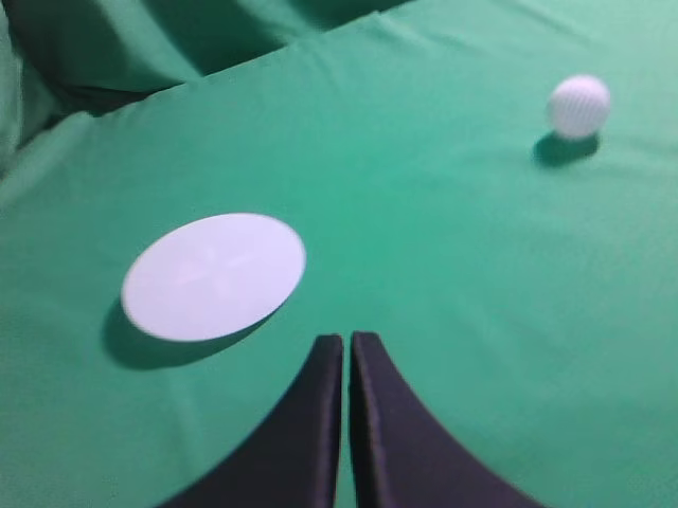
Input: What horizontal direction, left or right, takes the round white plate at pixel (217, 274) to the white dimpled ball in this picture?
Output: Right.
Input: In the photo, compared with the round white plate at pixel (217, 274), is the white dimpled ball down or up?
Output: Up.
